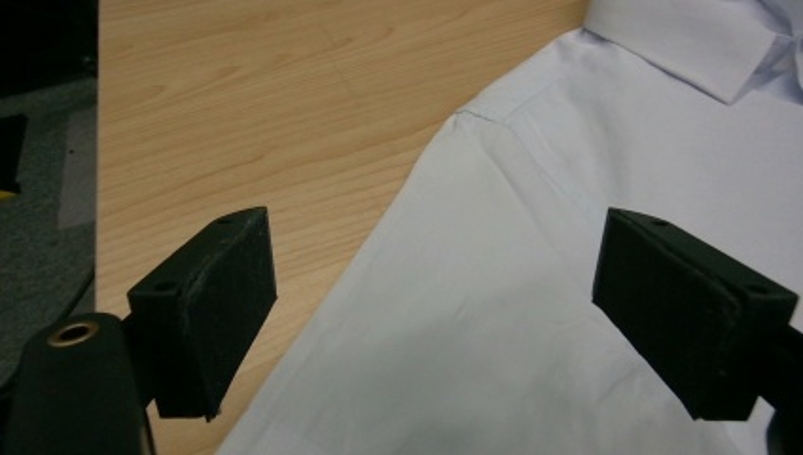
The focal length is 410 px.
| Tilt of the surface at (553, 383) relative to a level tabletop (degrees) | 0 degrees |
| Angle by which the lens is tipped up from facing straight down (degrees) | 35 degrees |
